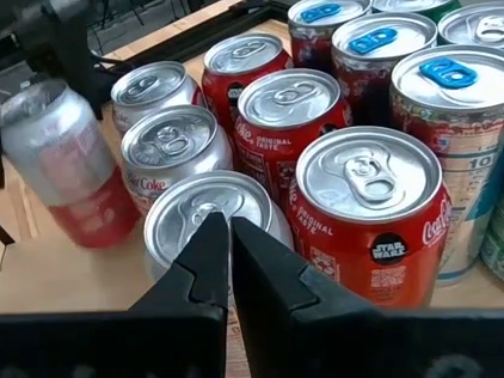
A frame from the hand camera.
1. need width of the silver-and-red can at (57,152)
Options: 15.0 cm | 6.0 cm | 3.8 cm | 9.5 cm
6.0 cm
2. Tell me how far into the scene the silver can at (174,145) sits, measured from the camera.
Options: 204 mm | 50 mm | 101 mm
204 mm
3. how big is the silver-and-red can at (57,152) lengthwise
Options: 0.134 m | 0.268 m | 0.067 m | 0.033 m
0.134 m
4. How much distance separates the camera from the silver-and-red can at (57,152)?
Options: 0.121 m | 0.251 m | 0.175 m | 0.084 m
0.251 m
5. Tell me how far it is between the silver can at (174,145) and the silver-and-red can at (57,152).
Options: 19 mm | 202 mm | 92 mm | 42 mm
92 mm
